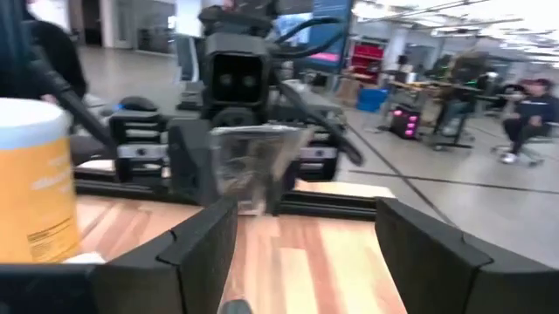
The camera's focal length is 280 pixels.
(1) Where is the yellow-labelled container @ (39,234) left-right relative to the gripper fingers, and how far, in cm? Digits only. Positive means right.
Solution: -28.9
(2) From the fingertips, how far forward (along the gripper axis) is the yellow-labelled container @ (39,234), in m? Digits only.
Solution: 0.178
